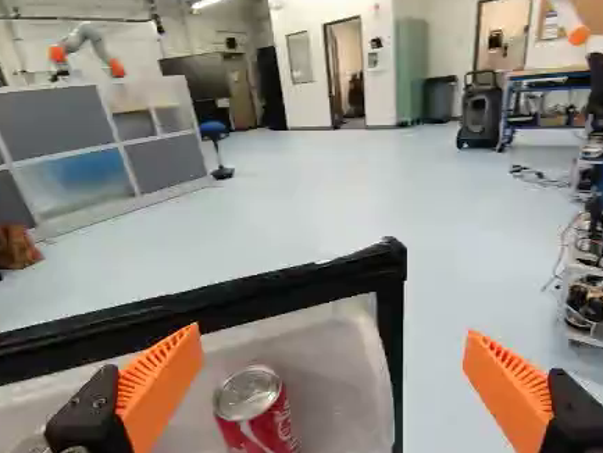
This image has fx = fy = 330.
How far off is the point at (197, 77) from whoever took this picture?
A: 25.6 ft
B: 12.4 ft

A

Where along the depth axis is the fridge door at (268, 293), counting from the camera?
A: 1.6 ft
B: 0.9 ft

B

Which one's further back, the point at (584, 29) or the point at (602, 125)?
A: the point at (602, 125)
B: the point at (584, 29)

B

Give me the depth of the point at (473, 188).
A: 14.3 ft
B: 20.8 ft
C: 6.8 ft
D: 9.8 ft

D

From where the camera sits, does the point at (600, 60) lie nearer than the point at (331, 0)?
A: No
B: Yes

B

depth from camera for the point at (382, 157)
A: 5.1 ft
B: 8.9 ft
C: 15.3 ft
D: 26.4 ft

C

